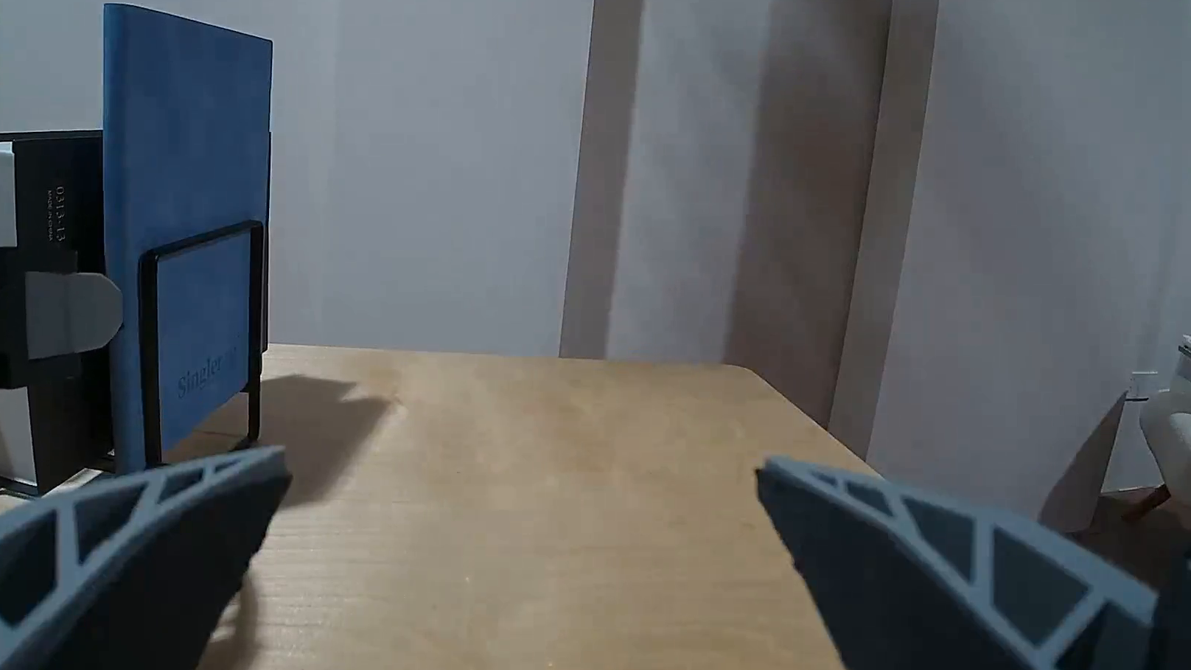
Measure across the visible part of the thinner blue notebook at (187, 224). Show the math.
Actual size ≈ 20.8 cm
Edges: (187, 19), (187, 433)
Size in the image = 433 - 19 = 414 px
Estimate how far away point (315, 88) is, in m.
1.538
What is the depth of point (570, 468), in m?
0.451
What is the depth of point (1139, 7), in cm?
158.0
